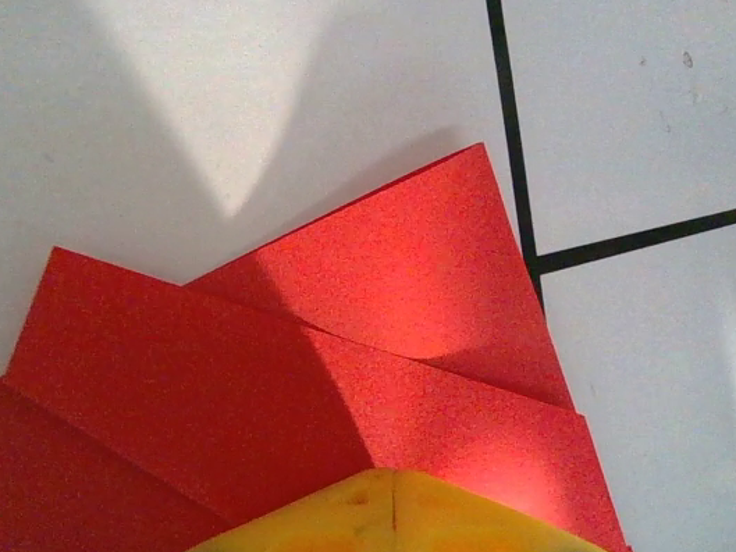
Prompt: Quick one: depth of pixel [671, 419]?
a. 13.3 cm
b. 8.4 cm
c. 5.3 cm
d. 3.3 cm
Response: a

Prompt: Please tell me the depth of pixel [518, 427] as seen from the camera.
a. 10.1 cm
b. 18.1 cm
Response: a

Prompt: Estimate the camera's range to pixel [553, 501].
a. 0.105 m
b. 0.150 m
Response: a

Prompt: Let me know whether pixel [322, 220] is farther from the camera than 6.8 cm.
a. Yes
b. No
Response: a

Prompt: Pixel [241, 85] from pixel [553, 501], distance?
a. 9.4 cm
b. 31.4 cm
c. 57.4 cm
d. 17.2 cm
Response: a

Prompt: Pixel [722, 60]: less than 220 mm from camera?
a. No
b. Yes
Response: b

